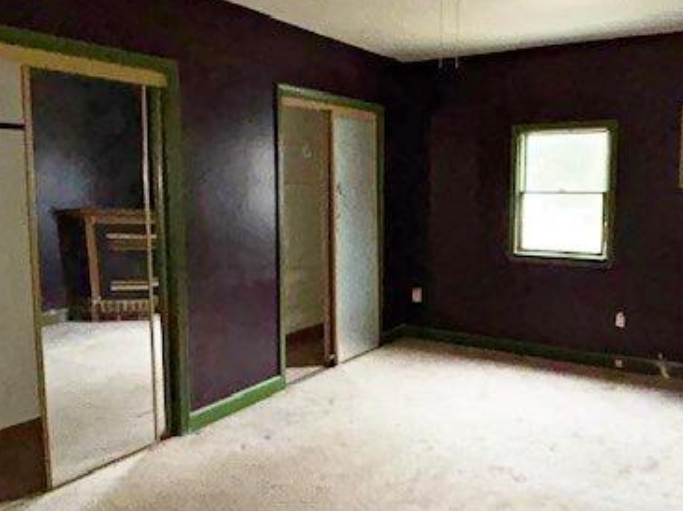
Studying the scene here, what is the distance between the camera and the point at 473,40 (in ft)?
15.4

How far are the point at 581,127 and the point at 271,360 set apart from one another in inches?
120

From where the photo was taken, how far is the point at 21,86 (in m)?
3.00

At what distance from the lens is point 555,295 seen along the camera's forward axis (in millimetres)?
5046

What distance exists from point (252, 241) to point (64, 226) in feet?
9.77

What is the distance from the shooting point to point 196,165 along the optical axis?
3.72 m

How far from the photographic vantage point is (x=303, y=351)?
5471 mm

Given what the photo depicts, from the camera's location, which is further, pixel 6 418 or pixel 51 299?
pixel 51 299

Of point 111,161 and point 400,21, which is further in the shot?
point 111,161

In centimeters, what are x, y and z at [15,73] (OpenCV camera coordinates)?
(-152, -86, 298)

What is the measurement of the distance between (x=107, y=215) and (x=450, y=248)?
3.40 m

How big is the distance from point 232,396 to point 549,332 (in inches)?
107

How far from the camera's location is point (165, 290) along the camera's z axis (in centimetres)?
365

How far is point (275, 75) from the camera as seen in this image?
4.23 metres

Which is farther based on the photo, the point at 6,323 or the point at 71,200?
the point at 71,200

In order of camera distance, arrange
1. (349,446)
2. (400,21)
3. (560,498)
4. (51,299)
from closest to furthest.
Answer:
1. (560,498)
2. (349,446)
3. (400,21)
4. (51,299)

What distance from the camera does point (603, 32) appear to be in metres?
4.37

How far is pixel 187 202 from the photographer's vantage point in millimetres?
3678

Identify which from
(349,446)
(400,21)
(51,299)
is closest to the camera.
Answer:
(349,446)

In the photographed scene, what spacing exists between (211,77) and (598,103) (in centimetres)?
299

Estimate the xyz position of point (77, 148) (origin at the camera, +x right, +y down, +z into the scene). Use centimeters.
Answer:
(-264, -109, 635)

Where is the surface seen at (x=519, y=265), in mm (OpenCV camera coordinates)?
(1574, 89, 5223)

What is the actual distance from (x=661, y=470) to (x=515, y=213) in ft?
8.49
